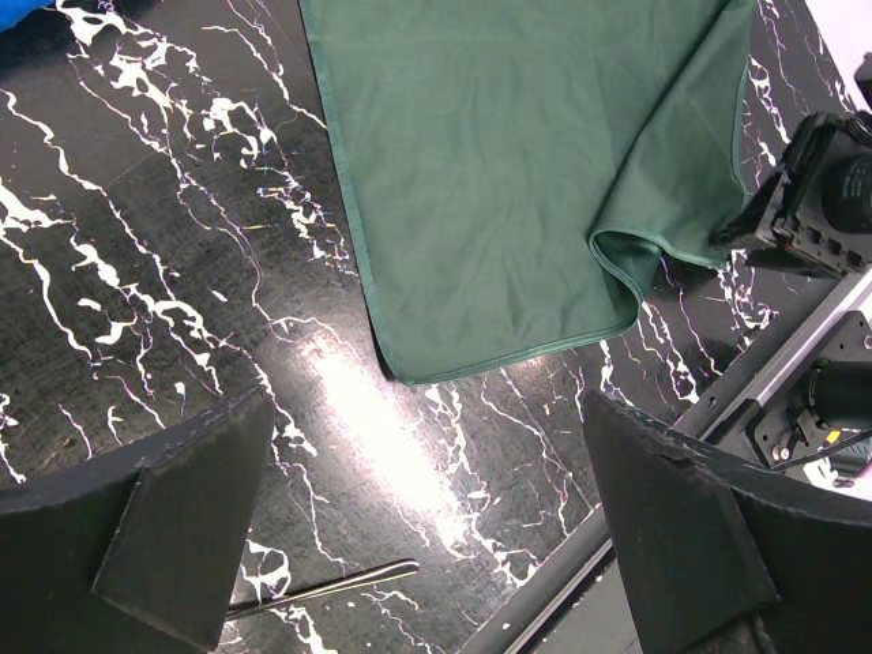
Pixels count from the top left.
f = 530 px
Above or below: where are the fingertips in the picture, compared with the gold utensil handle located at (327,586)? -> above
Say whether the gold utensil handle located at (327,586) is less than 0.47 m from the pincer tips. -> yes
